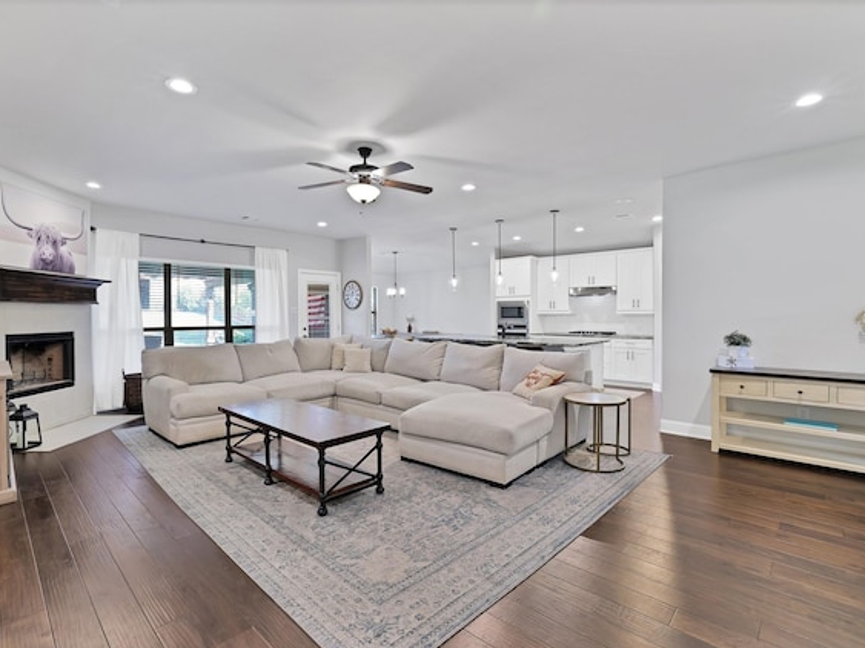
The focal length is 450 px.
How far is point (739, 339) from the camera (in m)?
4.074
